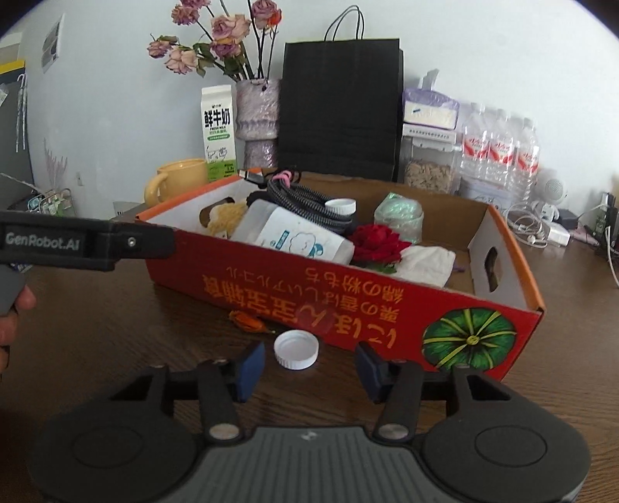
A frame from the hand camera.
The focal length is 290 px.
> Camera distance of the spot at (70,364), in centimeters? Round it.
17 centimeters
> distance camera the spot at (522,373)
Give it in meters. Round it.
0.17 meters
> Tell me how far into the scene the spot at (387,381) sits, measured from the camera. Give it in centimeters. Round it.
9 centimeters
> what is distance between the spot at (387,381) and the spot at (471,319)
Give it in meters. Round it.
0.09 meters
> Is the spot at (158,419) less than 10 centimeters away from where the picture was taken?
yep
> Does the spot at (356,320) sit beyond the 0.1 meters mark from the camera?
yep
